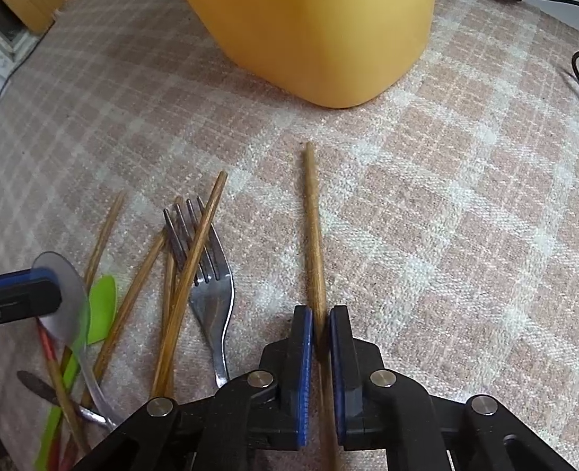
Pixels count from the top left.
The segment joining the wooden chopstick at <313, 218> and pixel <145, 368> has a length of 11cm.
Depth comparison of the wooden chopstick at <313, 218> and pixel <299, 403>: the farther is the wooden chopstick at <313, 218>.
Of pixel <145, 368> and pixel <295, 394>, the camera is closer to pixel <295, 394>.
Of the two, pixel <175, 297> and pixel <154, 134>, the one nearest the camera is pixel <175, 297>.
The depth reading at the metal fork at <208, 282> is 15cm.
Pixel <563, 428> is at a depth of 9cm.
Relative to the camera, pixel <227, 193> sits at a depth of 16cm.
